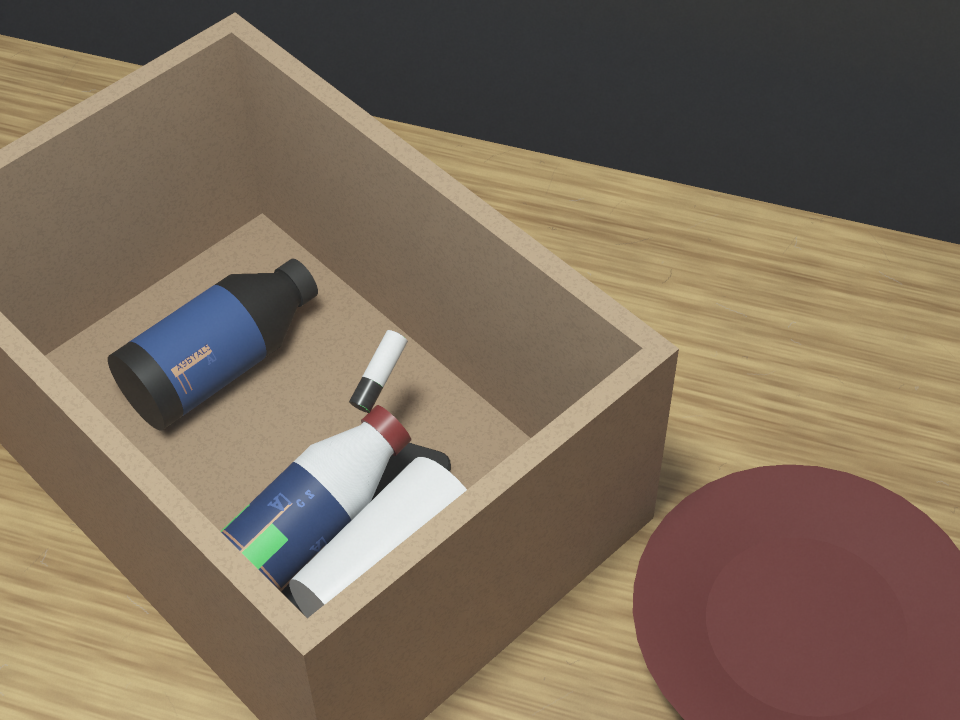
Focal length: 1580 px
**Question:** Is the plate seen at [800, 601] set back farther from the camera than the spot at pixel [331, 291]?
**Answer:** no

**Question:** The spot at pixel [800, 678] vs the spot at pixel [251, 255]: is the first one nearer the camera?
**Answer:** yes

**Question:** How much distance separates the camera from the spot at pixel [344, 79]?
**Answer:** roughly 1.374 m

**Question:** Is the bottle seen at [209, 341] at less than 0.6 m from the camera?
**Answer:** no

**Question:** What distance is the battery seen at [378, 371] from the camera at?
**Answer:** roughly 0.940 m

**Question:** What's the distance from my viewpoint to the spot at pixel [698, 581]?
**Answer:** roughly 0.939 m

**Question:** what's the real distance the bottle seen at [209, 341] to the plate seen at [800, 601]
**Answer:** roughly 0.396 m

